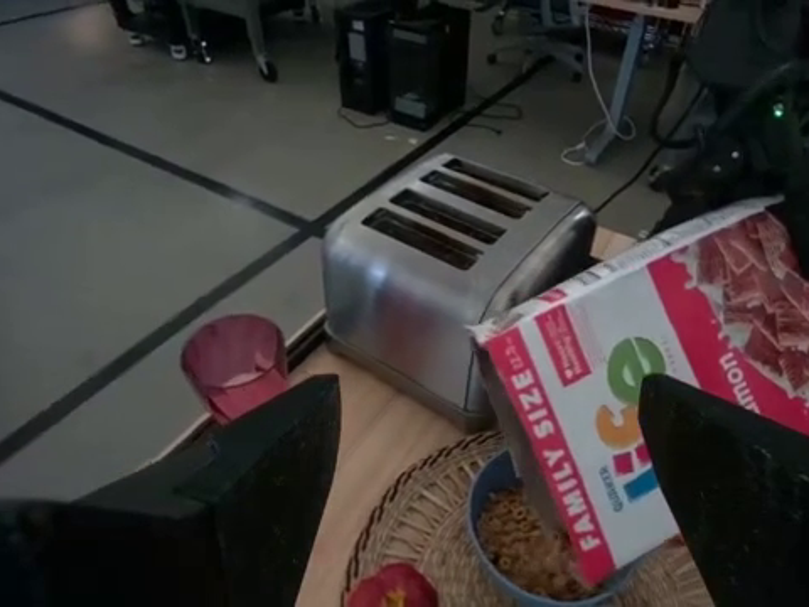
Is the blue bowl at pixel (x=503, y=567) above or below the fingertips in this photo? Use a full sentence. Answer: The blue bowl at pixel (x=503, y=567) appears below the fingertips in the photo.
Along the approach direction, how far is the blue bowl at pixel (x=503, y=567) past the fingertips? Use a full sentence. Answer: The forward offset of the blue bowl at pixel (x=503, y=567) from the gripper's fingertips along the gripper's axis is 26.9 centimetres.
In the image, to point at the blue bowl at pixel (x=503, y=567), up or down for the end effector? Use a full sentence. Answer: To be aimed dead at the blue bowl at pixel (x=503, y=567), I should move in my camera view down.
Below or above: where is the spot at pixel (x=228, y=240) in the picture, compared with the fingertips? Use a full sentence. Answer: In the picture, the spot at pixel (x=228, y=240) is above the fingertips.
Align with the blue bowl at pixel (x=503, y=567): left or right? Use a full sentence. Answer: Relative to the gripper, the blue bowl at pixel (x=503, y=567) is on the right.
